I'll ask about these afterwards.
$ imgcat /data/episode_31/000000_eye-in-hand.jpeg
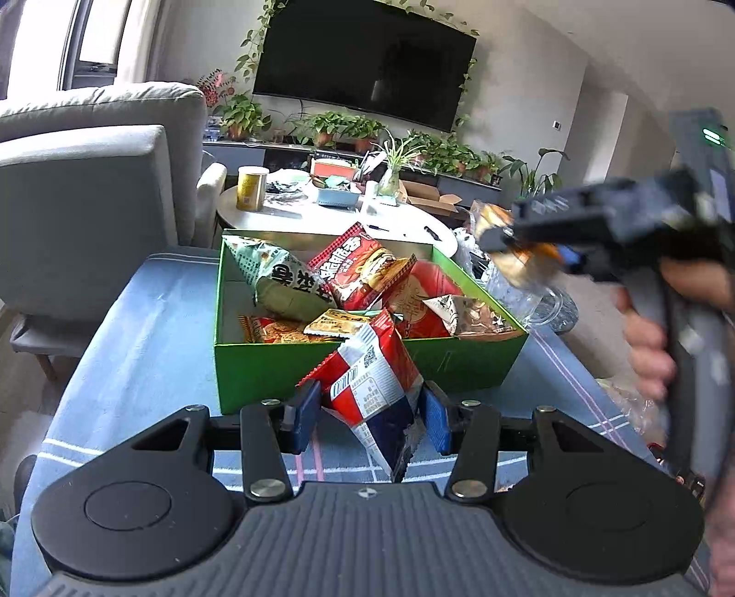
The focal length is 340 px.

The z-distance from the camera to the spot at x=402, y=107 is 2.4 m.
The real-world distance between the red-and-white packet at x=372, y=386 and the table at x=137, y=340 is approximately 0.3 m.
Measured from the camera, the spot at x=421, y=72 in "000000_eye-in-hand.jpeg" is 2.2 m away.
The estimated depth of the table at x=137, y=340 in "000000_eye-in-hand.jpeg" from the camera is 0.3 m.
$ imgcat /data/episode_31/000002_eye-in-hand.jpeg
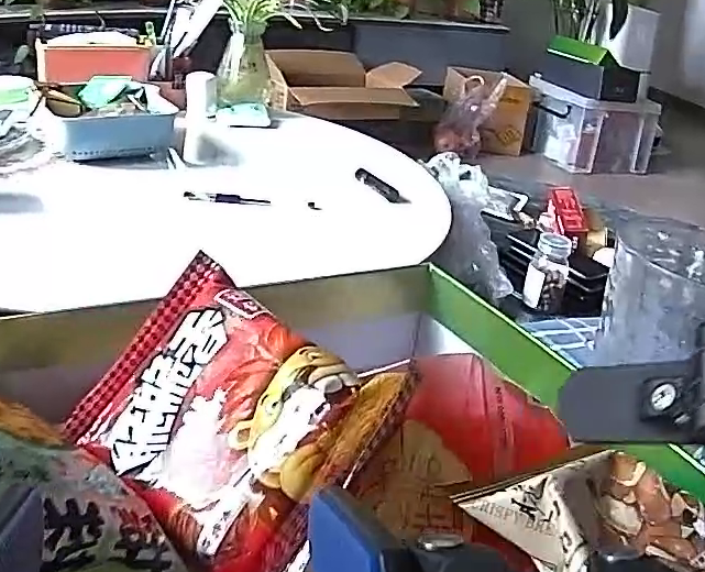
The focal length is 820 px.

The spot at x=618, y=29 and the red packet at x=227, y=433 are 3.1 m apart.
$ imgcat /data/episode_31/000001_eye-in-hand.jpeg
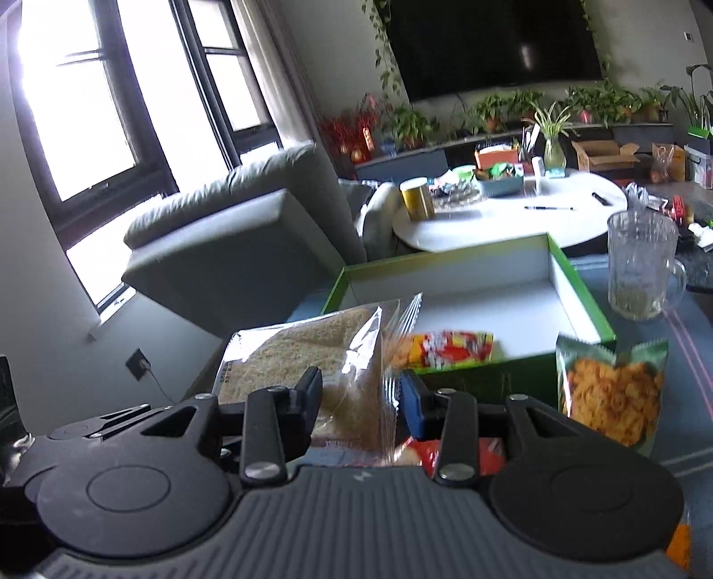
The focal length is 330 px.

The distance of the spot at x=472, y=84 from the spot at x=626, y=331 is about 2.4 m.
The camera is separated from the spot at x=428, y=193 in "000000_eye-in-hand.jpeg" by 2.5 m.
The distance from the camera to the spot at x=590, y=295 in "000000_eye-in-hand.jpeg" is 2.5 m.
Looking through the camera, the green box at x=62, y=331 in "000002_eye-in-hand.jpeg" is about 0.3 m away.
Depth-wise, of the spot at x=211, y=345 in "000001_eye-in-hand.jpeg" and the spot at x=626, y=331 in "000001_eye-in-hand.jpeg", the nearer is the spot at x=626, y=331 in "000001_eye-in-hand.jpeg".
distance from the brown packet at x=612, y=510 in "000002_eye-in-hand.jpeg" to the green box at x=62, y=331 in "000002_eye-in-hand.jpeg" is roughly 0.2 m
